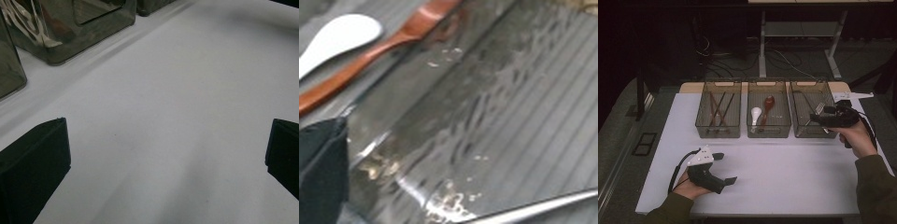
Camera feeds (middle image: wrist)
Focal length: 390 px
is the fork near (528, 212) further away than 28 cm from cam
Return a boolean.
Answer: False
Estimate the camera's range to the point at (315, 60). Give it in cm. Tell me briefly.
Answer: Close to 29.9 cm.
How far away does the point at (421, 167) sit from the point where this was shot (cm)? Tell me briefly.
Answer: About 20.1 cm from the camera.
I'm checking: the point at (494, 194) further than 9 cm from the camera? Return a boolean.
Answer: True
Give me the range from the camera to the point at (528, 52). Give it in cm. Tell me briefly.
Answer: Roughly 25.9 cm from the viewpoint.
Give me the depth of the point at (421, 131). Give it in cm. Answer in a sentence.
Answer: The camera is 18.5 cm from the point at (421, 131).
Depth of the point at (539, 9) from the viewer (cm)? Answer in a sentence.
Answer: The camera is 24.6 cm from the point at (539, 9).
